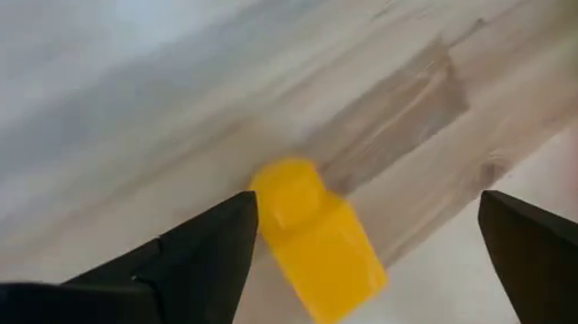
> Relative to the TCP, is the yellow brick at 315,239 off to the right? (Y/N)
N
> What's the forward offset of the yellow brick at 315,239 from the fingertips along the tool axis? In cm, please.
The yellow brick at 315,239 lies ahead of the gripper tips, along the gripper axis, by 1.4 cm.
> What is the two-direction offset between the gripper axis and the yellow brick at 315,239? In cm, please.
To line the gripper up with the yellow brick at 315,239 in its own frame, it should move 1.9 cm to the left and 2.0 cm down.
